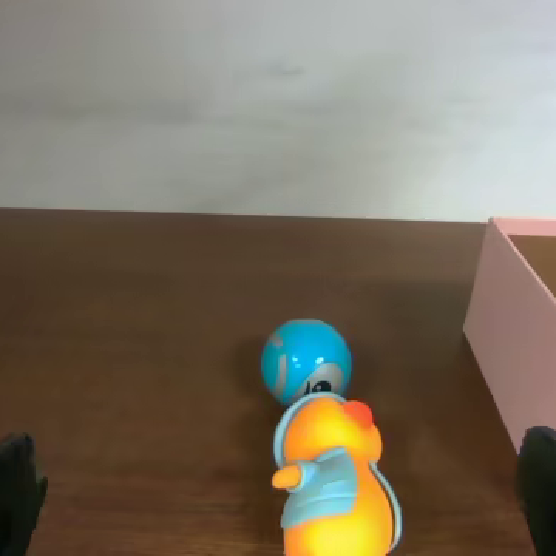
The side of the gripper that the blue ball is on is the right.
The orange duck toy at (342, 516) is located 148 mm from the end effector's fingertips.
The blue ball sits 314 mm from the camera.
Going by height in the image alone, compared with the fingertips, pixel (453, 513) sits lower.
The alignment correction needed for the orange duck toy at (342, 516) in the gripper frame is 26 mm right and 120 mm down.
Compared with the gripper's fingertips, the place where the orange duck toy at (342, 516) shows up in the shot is lower.
